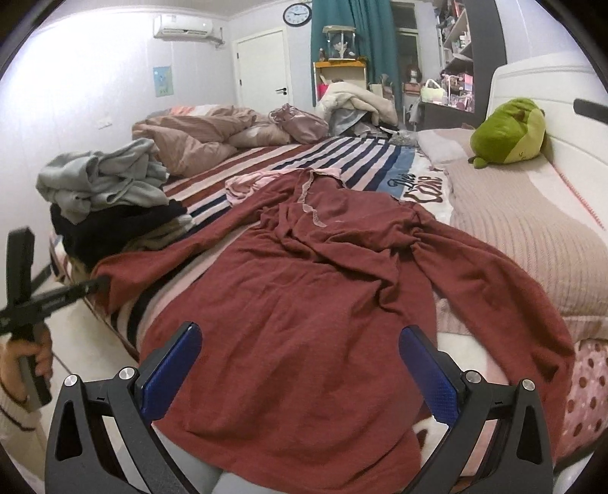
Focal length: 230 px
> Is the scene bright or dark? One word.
Bright
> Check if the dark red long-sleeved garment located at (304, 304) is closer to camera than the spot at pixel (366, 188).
yep
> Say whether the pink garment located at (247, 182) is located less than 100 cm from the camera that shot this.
yep
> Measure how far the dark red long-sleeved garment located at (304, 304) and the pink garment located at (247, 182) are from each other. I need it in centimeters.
approximately 41.6 cm
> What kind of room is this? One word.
Bedroom
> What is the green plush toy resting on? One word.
Pillow
